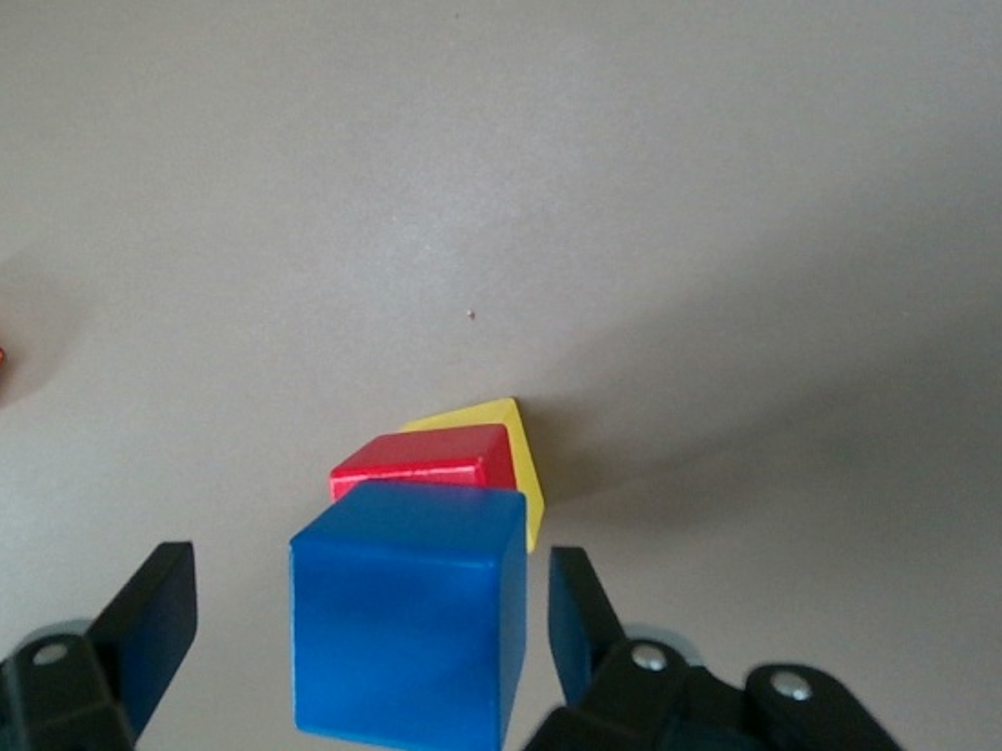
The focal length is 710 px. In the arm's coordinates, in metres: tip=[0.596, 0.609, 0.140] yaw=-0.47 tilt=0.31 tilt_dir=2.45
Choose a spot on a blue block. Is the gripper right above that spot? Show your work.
Blue block: pixel (410, 570)
Going straight down, the gripper lands at: (378, 573)
Error right in the image: about 0.011 m
Error up in the image: about 0.005 m
Image right, in the arm's axes = (cos(yaw), sin(yaw)) = (cos(-0.47), sin(-0.47)) = (0.892, -0.453)
Image up, in the arm's axes = (-sin(yaw), cos(yaw)) = (0.453, 0.892)
Move = error right * image right + error up * image up = 0.011 * (0.892, -0.453) + 0.005 * (0.453, 0.892) = (0.012, -0.001) m
New position = tip + move = (0.596, 0.609) + (0.012, -0.001) = (0.608, 0.608) m
Distance to move = sqrt(0.012^2 + (-0.001)^2) = 0.012 m
Lined up (within 0.02 m)? 0.012 < 0.02, so yes
